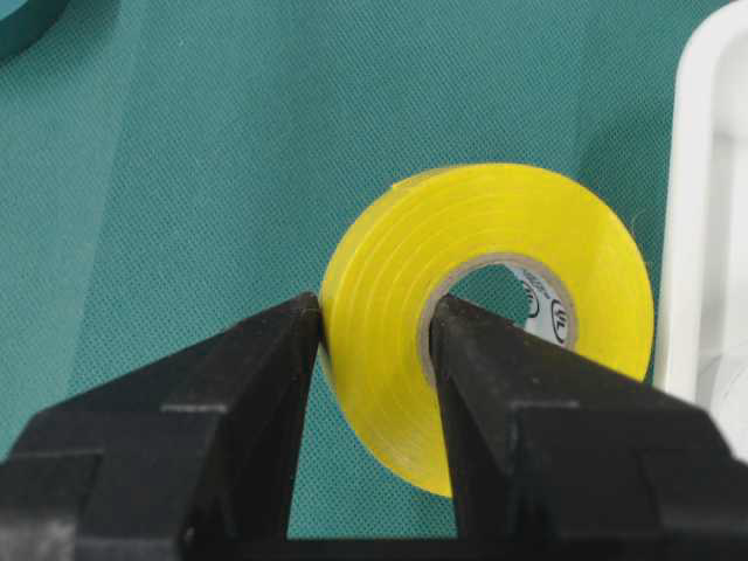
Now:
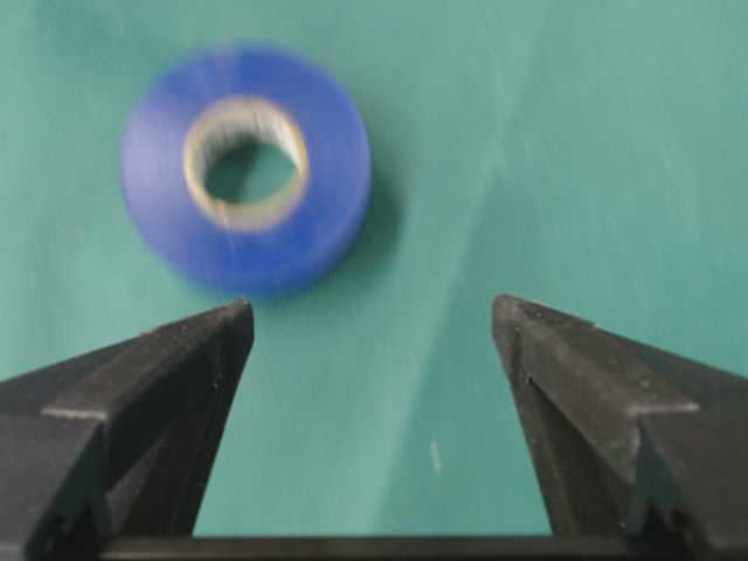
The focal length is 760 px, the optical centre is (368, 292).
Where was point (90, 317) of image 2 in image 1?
out of view
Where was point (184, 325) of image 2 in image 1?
on the gripper
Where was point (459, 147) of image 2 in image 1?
out of view
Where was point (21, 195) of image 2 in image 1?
out of view
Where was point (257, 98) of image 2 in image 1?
out of view
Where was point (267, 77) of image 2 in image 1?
out of view
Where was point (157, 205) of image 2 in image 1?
out of view
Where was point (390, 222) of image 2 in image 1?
out of view
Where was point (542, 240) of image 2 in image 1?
out of view
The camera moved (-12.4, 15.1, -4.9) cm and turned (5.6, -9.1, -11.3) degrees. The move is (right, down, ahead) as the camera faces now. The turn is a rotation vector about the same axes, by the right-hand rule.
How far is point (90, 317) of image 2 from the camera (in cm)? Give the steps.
In image 1: out of view, so can't triangulate
Estimated depth ≈ 23.6 cm
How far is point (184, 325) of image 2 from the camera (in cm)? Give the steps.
In image 1: it moves with the camera, so can't triangulate
Estimated depth ≈ 13.1 cm
